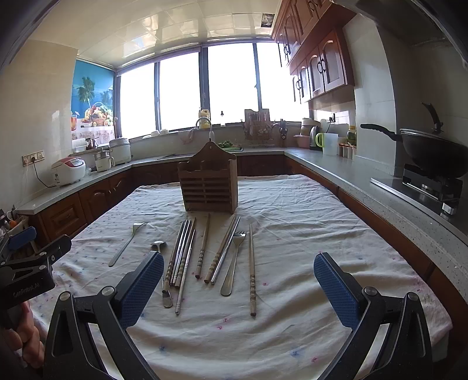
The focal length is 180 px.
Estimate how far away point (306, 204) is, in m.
0.489
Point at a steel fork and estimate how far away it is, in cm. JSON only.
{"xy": [126, 244], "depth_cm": 33.8}
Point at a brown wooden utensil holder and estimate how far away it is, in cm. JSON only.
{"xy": [210, 187], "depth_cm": 45.8}
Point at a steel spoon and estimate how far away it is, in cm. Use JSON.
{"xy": [167, 300], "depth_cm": 20.6}
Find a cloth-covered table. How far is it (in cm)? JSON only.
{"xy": [307, 234], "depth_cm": 34.5}
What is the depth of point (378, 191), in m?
0.391
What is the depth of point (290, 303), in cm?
19.2
